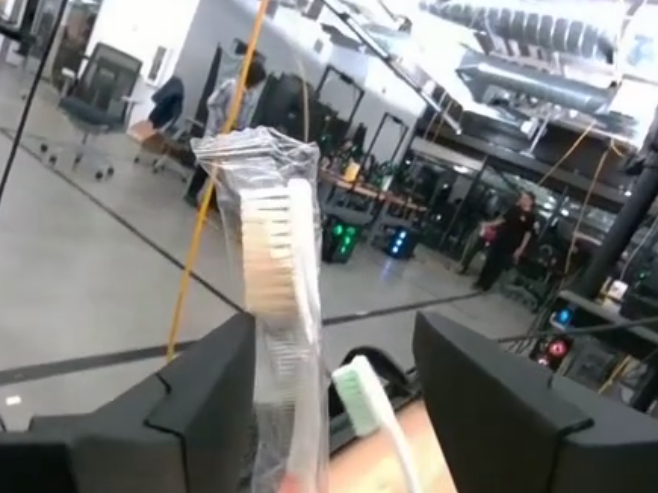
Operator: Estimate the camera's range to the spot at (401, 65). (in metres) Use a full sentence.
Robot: The camera sees the spot at (401, 65) at a depth of 5.08 m.
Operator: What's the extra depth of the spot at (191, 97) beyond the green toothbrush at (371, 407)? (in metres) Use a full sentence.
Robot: From the viewpoint, the spot at (191, 97) is farther than the green toothbrush at (371, 407) by approximately 4.71 m.
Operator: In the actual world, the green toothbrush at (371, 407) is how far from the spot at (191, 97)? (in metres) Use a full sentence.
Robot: Between the green toothbrush at (371, 407) and the spot at (191, 97), the distance is 5.17 m.
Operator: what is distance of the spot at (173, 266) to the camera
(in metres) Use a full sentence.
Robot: Relative to the camera, the spot at (173, 266) sits at a depth of 2.99 m.
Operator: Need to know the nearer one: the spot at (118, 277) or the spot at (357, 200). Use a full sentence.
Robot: In the comparison between the spot at (118, 277) and the spot at (357, 200), the closer to the camera is the spot at (118, 277).
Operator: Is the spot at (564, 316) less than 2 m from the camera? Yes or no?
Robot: Yes.
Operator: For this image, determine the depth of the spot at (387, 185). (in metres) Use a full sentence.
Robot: Looking through the camera, the spot at (387, 185) is about 5.37 m away.
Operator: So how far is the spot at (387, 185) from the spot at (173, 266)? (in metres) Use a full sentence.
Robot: The 3D distance between the spot at (387, 185) and the spot at (173, 266) comes to 2.98 m.
